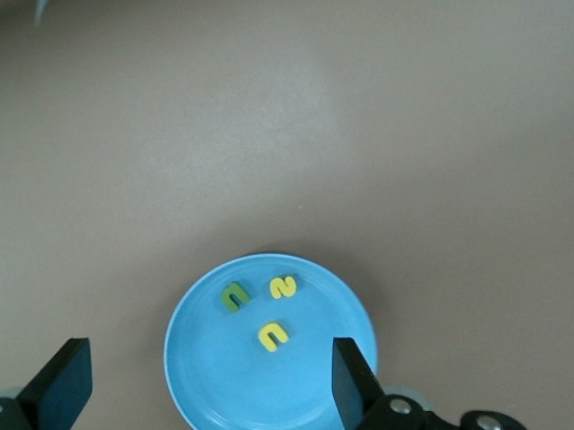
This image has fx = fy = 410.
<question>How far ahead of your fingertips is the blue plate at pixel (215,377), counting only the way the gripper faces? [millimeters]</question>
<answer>225 mm.</answer>
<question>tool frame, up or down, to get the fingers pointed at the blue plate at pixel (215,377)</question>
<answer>Down.</answer>
